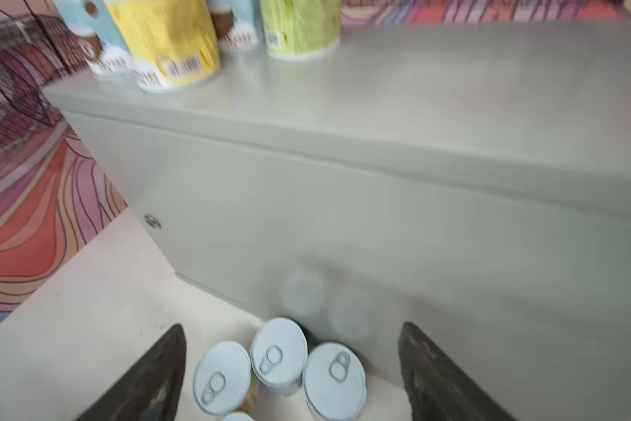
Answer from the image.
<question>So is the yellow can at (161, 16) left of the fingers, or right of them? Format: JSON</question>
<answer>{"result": "left"}</answer>
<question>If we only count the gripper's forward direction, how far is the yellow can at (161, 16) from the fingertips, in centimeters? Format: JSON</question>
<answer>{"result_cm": 15.5}</answer>
